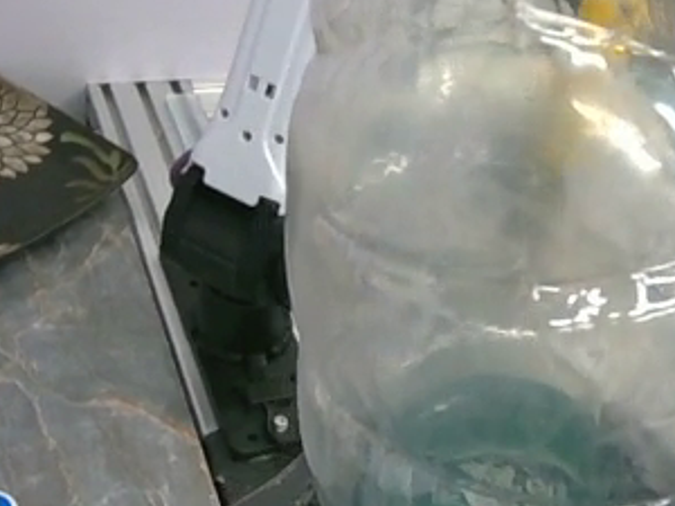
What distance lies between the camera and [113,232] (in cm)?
70.9

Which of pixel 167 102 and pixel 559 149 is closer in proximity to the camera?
pixel 559 149

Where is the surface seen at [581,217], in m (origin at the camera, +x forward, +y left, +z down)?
(0.072, -0.020, -0.003)

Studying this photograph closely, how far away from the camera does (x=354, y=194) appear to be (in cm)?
7.9

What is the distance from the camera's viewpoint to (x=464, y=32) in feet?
0.256

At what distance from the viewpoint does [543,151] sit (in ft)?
0.237

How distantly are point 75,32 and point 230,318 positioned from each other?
34.2 centimetres

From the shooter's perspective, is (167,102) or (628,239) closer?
(628,239)

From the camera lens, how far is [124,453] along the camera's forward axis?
0.570m

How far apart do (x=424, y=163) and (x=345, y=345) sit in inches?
0.72

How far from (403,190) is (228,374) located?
546mm

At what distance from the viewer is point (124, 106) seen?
820 mm

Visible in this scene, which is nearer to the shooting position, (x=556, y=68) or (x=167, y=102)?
(x=556, y=68)

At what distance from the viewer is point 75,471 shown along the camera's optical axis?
55.7 cm

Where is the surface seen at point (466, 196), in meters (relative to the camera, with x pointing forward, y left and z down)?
(0.074, -0.011, -0.005)

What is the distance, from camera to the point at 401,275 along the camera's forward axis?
0.251ft

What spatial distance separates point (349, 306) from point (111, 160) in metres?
0.674

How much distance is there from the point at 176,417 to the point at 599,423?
0.544 metres

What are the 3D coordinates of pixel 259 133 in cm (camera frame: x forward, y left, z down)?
(50.0, 4.0, -6.4)

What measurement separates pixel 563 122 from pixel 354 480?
38 millimetres

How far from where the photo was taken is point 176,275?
2.174ft
